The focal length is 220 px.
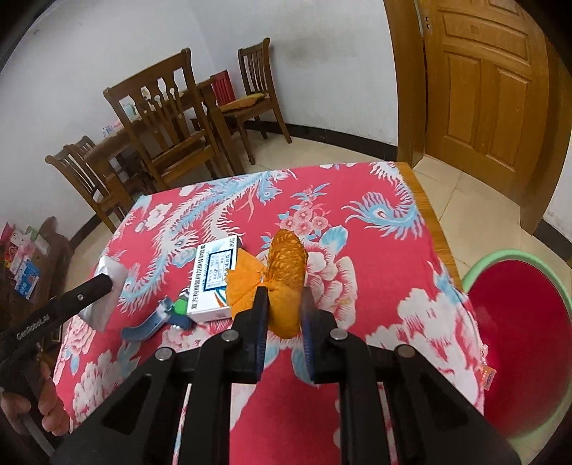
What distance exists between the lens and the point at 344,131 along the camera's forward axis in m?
1.37

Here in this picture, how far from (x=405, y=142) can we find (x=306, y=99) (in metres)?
0.80

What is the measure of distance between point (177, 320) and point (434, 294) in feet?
0.79

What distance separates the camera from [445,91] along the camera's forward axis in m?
0.80

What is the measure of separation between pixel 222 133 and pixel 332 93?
0.77m

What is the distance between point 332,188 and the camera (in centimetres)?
29.1

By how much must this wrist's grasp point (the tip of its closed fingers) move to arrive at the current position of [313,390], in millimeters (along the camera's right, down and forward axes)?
(21, 78, 6)

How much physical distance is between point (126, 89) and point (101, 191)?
1.01 metres

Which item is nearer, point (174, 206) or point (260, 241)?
point (260, 241)

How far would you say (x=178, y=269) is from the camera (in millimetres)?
256

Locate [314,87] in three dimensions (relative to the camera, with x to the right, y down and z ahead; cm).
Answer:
(21.4, -104.7, 127.1)

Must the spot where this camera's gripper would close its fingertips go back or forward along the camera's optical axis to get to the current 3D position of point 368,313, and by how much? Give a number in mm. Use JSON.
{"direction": "forward", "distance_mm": 38}

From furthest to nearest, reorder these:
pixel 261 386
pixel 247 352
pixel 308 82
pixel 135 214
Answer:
pixel 308 82 → pixel 135 214 → pixel 261 386 → pixel 247 352

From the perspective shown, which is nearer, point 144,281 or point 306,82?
point 144,281

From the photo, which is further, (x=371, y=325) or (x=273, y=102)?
(x=273, y=102)

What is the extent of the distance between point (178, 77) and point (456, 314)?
1.72 m

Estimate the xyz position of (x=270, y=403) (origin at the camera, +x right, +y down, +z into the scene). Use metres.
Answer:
(-0.010, 0.128, 0.134)

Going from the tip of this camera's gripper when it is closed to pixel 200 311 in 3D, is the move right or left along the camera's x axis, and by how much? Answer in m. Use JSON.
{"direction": "left", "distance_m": 0.074}

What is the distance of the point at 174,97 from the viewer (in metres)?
0.76

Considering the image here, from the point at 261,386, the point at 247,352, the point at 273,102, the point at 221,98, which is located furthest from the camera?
the point at 221,98

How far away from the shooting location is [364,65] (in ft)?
2.94

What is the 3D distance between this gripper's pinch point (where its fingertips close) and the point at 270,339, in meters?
0.07

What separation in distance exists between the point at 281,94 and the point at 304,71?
14.01 inches

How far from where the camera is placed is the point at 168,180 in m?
0.96

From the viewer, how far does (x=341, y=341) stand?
0.07m

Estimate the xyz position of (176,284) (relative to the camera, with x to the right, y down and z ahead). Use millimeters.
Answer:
(-130, 57, 240)

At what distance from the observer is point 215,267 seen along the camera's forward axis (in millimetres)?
207
